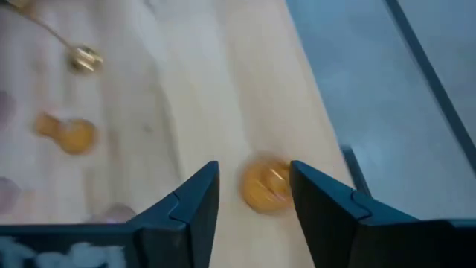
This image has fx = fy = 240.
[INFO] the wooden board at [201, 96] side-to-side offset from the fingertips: 5.8 cm left
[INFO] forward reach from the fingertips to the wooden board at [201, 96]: 21.9 cm
